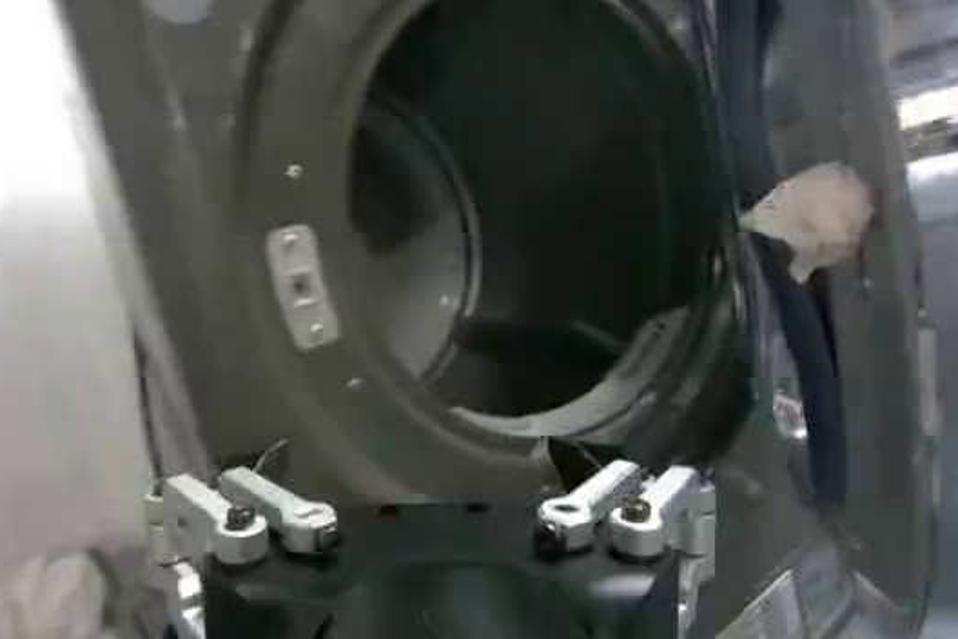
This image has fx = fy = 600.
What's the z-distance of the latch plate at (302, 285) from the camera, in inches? approximately 16.3 in
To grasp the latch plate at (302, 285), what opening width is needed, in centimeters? approximately 3.4 cm
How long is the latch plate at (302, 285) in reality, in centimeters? approximately 8.5 cm
